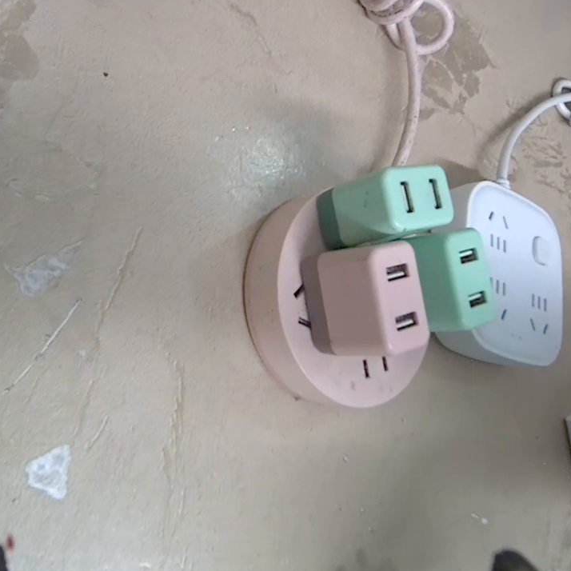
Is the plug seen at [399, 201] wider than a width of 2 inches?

No.

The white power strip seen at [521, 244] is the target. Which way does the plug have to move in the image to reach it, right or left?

Right.

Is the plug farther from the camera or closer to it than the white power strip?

Closer.

